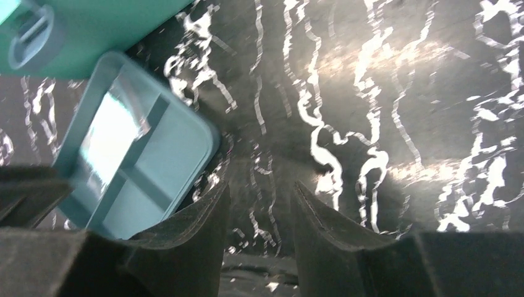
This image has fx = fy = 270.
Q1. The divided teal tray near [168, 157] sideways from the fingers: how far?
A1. left 10.1 cm

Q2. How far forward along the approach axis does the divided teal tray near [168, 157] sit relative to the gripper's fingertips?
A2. 10.6 cm

